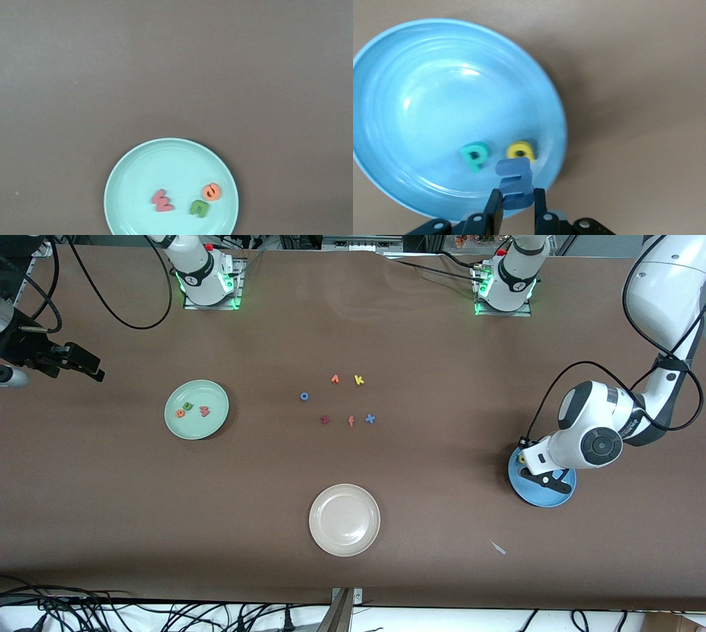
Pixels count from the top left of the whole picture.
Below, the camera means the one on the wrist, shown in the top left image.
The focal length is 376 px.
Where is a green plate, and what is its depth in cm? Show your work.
Location: (136, 233)
Edge pixels: (103, 203), (239, 203)
Apparent size = 239 − 103 = 136 px
True size ≈ 20.0 cm
Distance from the camera = focal length × true size / apparent size = 376 × 20.0 / 136 = 55.3 cm
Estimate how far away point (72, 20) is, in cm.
54.5
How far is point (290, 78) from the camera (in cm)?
54.4
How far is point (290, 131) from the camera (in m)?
0.554
